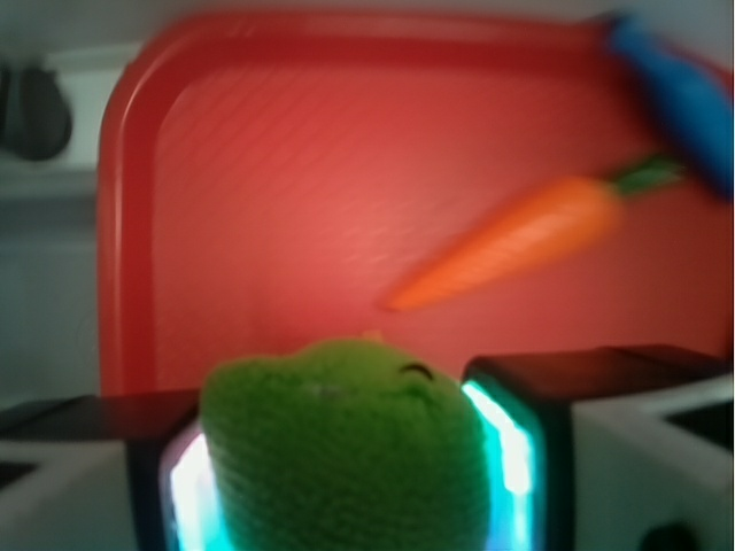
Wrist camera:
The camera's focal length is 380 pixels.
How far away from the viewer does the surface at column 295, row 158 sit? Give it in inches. 5.9 inches
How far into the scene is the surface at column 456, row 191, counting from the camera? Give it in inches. 6.0 inches
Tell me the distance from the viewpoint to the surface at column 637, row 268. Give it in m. 0.158 metres
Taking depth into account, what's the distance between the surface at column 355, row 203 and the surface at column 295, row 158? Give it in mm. 30 millimetres
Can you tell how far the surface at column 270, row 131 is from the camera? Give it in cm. 14.8 centimetres
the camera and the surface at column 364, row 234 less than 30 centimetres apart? yes
